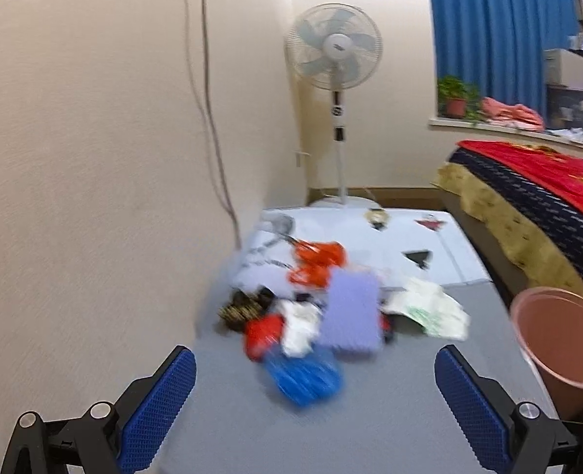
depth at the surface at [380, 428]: 0.260 m.
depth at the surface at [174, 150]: 0.361 m.
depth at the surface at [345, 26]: 1.096 m.
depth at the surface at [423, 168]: 1.669 m.
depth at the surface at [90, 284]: 0.212 m.
